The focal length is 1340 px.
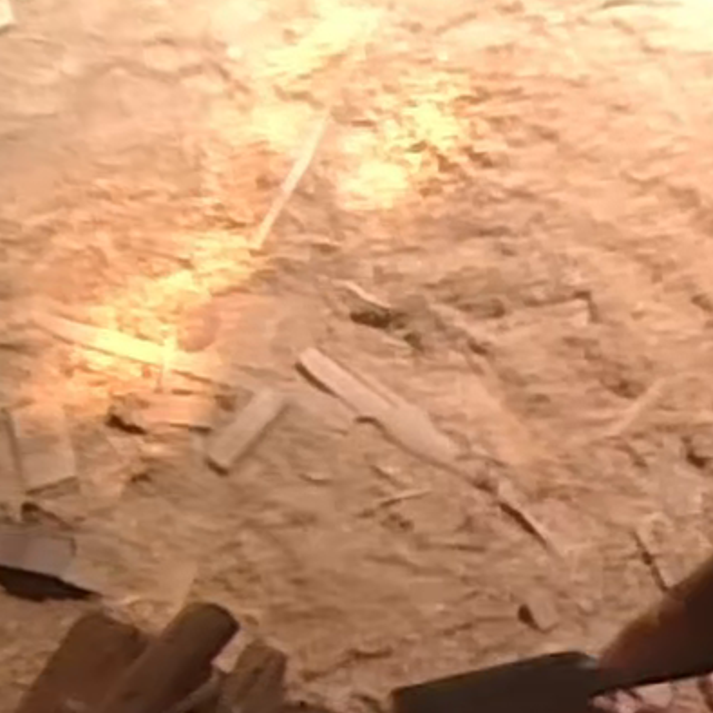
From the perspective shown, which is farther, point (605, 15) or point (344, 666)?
point (605, 15)

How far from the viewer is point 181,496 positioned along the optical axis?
1.34 metres

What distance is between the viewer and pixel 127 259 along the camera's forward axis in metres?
1.49

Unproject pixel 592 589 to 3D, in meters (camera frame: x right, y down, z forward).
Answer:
(0.229, 0.225, 1.276)

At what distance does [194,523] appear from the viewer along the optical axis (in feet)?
4.36

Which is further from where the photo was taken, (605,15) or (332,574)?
(605,15)

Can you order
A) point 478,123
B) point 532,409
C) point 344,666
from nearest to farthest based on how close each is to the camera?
1. point 344,666
2. point 532,409
3. point 478,123

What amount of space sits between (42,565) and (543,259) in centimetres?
62.1

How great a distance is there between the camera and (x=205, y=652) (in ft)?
1.83

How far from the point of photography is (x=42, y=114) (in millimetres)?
1568

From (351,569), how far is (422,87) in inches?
23.59

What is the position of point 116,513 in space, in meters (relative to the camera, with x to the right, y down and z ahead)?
(-0.237, 0.155, 1.332)

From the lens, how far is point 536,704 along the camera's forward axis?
49.3cm

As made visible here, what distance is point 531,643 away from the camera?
1255 mm

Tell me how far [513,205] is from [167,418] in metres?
0.45

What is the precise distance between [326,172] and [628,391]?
41.4cm

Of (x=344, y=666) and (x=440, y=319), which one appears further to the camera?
(x=440, y=319)

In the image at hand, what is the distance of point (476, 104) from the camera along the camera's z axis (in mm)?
1574

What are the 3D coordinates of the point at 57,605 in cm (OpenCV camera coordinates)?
(-28.7, 23.9, 128.8)

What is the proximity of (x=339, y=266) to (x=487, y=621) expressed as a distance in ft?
1.42

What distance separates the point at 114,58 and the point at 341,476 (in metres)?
0.59

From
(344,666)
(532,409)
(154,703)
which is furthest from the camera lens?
(532,409)

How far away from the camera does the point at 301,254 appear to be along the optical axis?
4.856 feet
